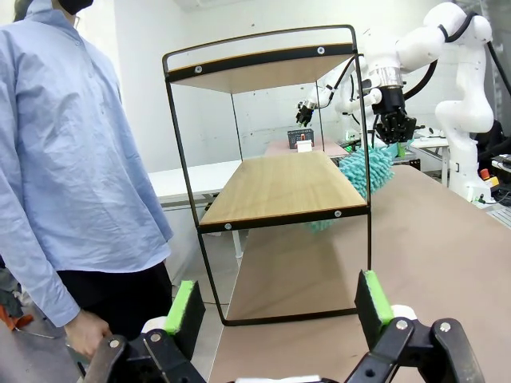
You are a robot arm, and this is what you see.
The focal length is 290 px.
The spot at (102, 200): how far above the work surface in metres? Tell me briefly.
Its height is 0.169 m.

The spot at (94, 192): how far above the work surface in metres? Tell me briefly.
It's 0.188 m up.

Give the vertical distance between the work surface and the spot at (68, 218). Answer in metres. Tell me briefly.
Its height is 0.160 m.

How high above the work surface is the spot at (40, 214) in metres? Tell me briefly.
Its height is 0.183 m.

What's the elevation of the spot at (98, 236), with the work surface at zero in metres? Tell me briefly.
It's 0.109 m up.

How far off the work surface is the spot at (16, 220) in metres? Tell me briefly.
Its height is 0.198 m.

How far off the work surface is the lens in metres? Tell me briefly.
It's 0.284 m up.

